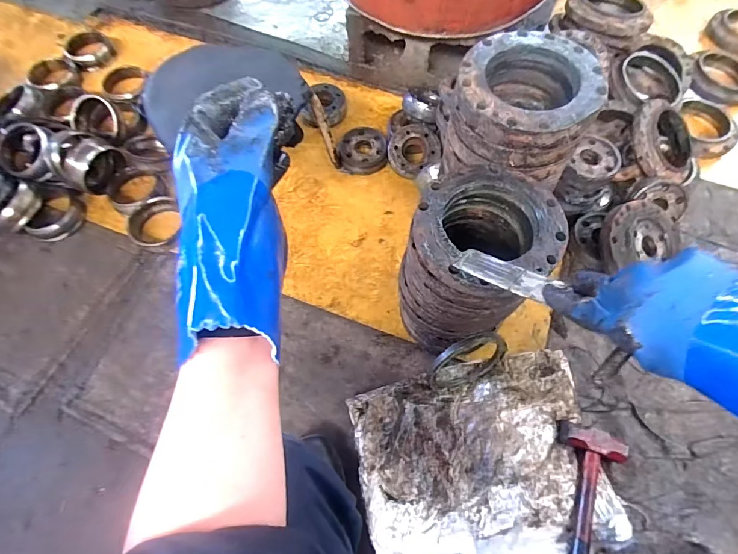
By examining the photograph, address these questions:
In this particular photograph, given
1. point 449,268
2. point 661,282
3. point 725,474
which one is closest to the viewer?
point 661,282

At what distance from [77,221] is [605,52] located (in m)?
1.295

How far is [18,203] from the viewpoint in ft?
2.919

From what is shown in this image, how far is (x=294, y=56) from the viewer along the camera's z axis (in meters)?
1.140

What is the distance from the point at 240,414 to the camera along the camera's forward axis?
0.256 meters

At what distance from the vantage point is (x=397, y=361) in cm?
81.0

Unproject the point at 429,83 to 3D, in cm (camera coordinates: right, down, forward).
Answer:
(16.3, -52.0, 107.2)

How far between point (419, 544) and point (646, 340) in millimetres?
530

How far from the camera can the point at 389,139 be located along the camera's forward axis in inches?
39.05

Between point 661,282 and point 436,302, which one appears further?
point 436,302

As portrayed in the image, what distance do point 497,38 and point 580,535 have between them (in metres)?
0.791

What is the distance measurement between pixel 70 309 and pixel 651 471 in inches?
45.69

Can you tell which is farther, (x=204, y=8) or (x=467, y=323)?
(x=204, y=8)

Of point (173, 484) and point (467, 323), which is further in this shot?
point (467, 323)

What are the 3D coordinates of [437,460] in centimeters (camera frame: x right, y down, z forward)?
(12.4, 33.2, 72.0)

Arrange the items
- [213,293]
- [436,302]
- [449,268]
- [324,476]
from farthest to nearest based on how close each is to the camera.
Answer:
[436,302] > [449,268] > [324,476] > [213,293]

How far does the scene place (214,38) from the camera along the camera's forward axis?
1.202 meters

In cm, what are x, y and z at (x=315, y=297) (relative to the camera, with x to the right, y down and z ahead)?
(-11.5, 4.4, 86.5)

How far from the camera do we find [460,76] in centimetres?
57.1

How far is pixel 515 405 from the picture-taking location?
742mm

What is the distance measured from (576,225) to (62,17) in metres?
1.612

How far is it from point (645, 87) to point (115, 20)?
1.562 m

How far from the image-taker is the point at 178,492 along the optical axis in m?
0.239
